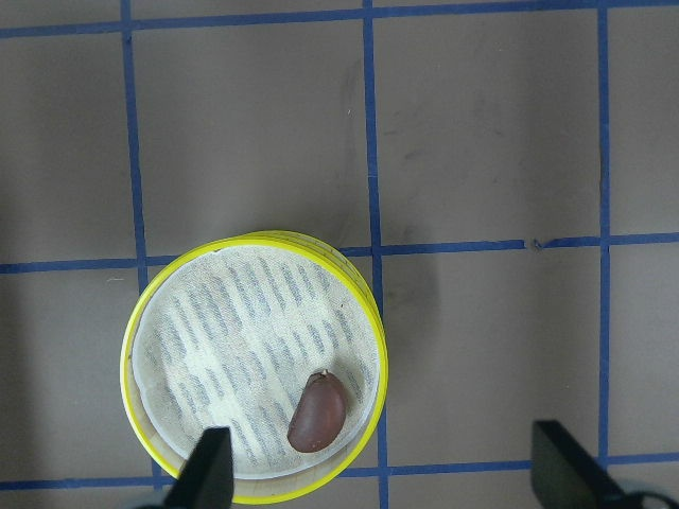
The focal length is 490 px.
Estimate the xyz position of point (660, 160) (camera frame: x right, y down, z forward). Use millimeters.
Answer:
(324, -93, 503)

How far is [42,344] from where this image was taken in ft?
1.70

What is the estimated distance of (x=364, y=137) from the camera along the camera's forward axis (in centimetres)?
50.1

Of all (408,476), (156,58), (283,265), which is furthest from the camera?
(408,476)

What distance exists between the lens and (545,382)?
0.52 metres

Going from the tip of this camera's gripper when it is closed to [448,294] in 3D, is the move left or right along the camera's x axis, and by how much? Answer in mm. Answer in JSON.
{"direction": "right", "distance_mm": 97}

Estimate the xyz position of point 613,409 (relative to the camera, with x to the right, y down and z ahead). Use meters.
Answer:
(0.287, 0.170, 0.524)

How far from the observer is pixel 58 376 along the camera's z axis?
1.710ft

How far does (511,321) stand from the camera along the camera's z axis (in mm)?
517

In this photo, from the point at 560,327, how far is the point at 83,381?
1.674ft

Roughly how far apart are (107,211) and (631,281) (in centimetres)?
55.1

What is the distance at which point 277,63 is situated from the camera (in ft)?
1.62

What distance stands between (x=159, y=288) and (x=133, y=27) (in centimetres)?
27.9

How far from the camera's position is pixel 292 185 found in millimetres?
505

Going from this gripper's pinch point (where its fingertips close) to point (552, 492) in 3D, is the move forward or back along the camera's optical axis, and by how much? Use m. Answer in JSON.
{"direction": "back", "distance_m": 0.028}

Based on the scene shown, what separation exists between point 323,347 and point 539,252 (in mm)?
250

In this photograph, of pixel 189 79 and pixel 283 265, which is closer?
pixel 283 265

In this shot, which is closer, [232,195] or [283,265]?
[283,265]

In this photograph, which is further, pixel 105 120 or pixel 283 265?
pixel 105 120

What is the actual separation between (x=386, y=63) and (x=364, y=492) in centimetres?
45.5

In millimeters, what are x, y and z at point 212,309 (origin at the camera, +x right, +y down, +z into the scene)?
(-116, 51, 428)

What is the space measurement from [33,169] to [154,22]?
0.639 ft

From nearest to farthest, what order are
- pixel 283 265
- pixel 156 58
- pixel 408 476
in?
pixel 283 265
pixel 156 58
pixel 408 476

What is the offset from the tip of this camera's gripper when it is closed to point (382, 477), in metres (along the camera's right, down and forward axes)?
(0.029, 0.186, 0.371)

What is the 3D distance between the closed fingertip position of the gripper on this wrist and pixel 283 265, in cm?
27.5

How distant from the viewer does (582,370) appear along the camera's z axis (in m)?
0.52

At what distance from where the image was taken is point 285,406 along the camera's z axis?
435 mm
